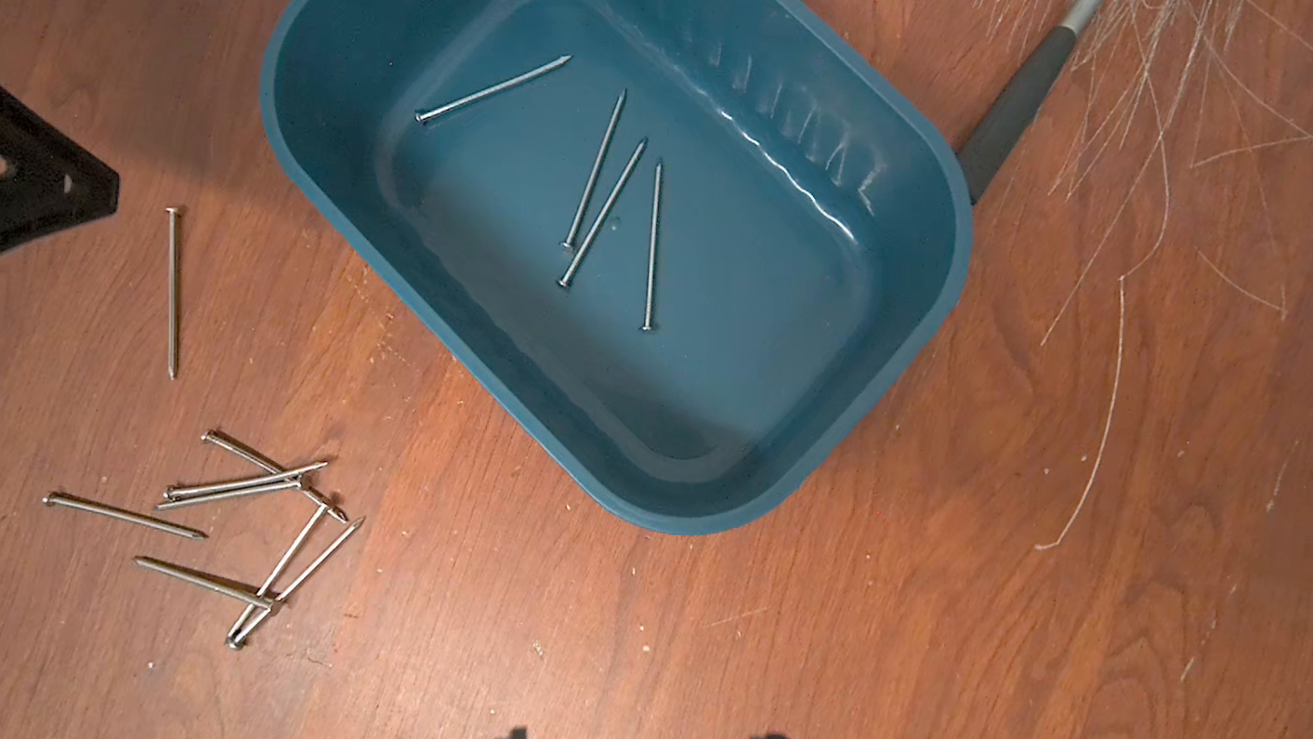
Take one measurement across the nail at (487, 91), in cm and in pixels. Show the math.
Physical size: about 7.2 cm
Opposite edges: (417, 119), (568, 60)
Size in the image = sqrt((568 - 417)^2 + (119 - 60)^2) = 162 px
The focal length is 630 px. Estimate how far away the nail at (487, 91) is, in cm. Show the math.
Distance = focal length * physical size / size in the image = 630 * 7.2 / 162 = 28.0 cm
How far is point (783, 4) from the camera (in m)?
0.213
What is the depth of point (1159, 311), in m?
0.263
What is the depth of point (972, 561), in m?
0.257
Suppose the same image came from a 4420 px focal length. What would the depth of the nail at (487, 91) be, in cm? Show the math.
Distance = focal length * physical size / size in the image = 4420 * 7.2 / 162 = 196.4 cm
